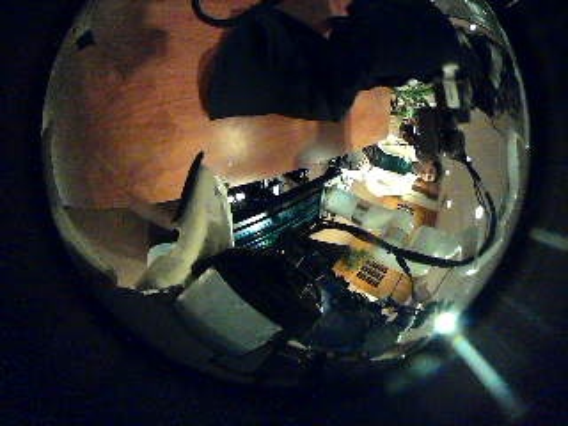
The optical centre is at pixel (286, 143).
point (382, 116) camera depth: 60 centimeters.
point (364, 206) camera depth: 38 centimeters.
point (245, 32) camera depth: 16 centimeters.
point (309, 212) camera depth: 44 centimeters.
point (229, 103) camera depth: 17 centimeters.
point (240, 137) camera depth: 20 centimeters.
